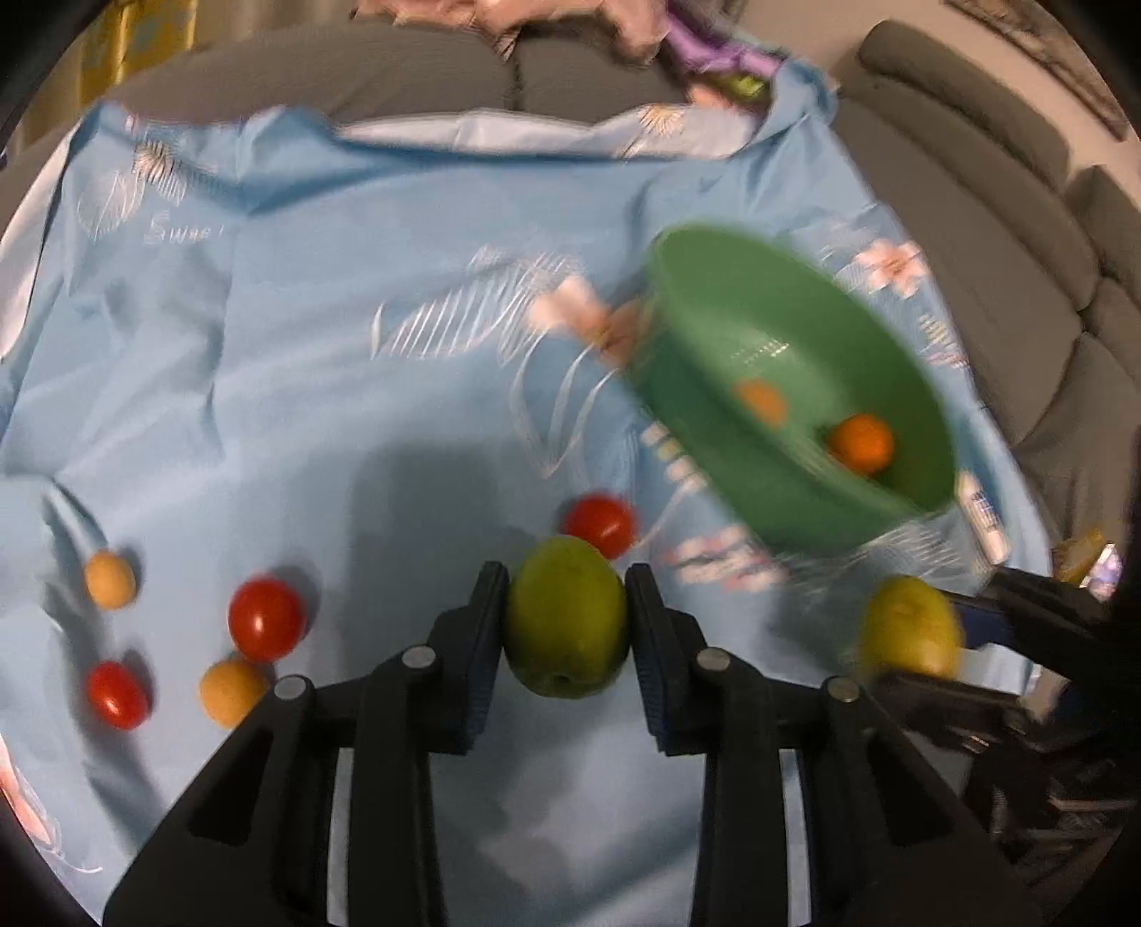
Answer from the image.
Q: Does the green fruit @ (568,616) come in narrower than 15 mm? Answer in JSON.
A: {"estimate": false}
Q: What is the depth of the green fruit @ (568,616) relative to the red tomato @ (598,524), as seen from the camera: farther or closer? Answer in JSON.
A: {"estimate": "closer"}
